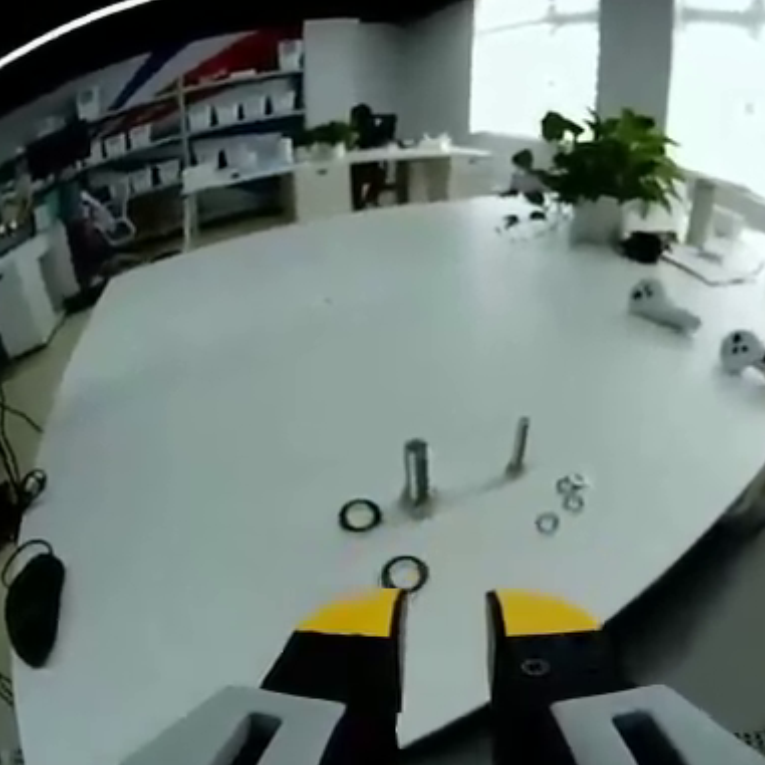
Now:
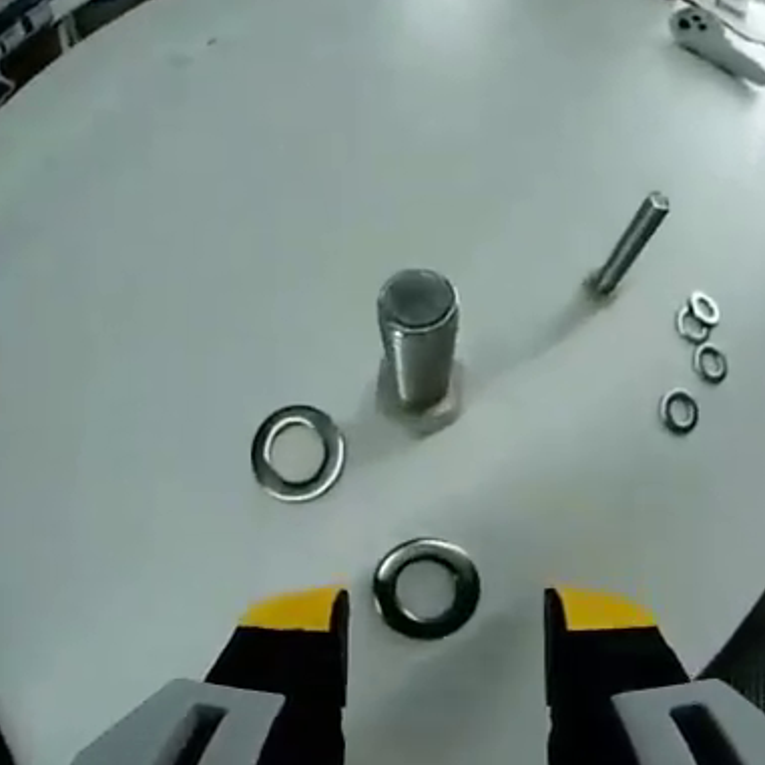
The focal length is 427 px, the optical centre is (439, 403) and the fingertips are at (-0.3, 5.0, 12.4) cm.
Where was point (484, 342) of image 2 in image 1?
[451, 488]
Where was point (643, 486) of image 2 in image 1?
[521, 554]
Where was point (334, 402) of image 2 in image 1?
[380, 500]
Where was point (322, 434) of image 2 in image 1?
[373, 512]
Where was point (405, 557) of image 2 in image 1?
[398, 561]
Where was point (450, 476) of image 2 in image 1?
[425, 536]
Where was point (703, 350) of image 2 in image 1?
[572, 498]
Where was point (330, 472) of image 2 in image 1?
[374, 526]
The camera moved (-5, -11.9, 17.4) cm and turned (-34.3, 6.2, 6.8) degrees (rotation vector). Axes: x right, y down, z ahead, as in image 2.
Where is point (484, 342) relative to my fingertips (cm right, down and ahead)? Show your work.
Match in image 1: (451, 488)
Lens distortion: small
Without the rotation = (451, 488) rotated by (34.3, -6.2, -6.8) degrees = (397, 222)
Parallax in y = 222 - 342 = -120 px
Pixels from centre = 222 - 403 = -181 px
Depth = (focal length × move down - pixels from centre × move ahead) / parallax = (427 × (-11.9) - (-181) × 17.4) / (-120) = (-5081.3 - (-3149.4)) / (-120) = -1931.9 / (-120) = 16.1 cm
Right of the camera = (x - centre x) × depth / focal length = (484 - 439) × 16.1 / 427 = 1.7 cm
Down from the camera = (y - centre y) × depth / focal length = (342 - 403) × 16.1 / 427 = -2.3 cm
From the fingertips = (right, down, depth) - fingertips = (1.7, -2.3, 16.1) - (-0.3, 5.0, 12.4) = (2.0, -7.3, 3.7) cm
If I closed now, would that point be between the fingertips? no
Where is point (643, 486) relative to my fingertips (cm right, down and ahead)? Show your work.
Match in image 1: (521, 554)
Lens distortion: noticeable, but triangulation still works here
Without the rotation = (521, 554) rotated by (34.3, -6.2, -6.8) degrees = (473, 282)
Parallax in y = 282 - 486 = -204 px
Pixels from centre = 282 - 403 = -121 px
Depth = (focal length × move down - pixels from centre × move ahead) / parallax = (427 × (-11.9) - (-121) × 17.4) / (-204) = (-5081.3 - (-2105.4)) / (-204) = -2975.9 / (-204) = 14.6 cm
Right of the camera ≈ 7.7 cm
Down from the camera ≈ 3.1 cm
From the fingertips = (right, down, depth) - fingertips = (7.7, 3.1, 14.6) - (-0.3, 5.0, 12.4) = (8.0, -1.9, 2.2) cm
If I closed now, would that point be between the fingertips? no
